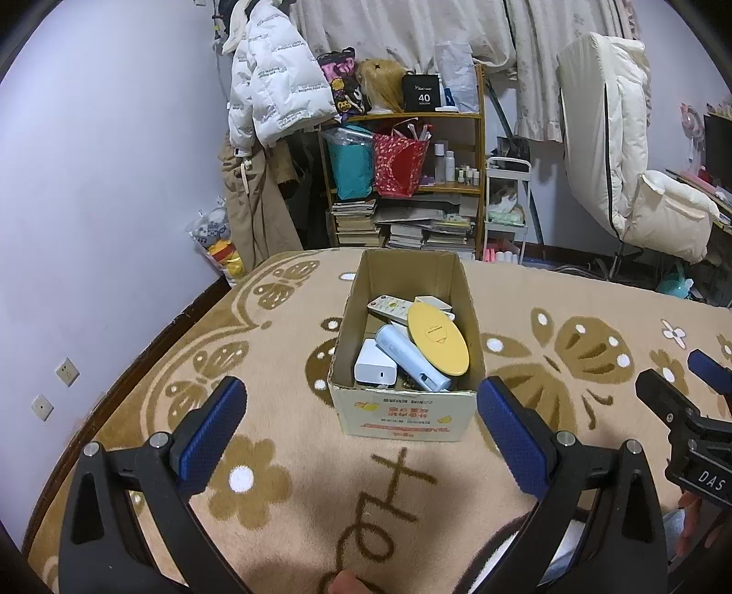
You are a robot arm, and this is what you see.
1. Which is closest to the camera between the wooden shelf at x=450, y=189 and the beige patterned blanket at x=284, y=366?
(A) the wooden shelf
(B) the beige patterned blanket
(B)
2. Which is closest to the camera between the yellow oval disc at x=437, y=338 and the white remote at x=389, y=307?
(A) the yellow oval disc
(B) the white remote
(A)
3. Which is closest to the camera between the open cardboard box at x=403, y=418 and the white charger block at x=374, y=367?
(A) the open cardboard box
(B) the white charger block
(A)
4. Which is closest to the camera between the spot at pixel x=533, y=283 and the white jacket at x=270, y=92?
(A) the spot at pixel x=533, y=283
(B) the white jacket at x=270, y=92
(A)
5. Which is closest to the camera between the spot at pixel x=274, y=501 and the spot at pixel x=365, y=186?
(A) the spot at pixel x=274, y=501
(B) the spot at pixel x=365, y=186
(A)
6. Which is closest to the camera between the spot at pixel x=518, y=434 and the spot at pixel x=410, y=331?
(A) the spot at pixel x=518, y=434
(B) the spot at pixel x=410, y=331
(A)
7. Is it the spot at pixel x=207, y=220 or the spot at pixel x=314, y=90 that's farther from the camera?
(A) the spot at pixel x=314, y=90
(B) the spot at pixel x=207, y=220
(B)
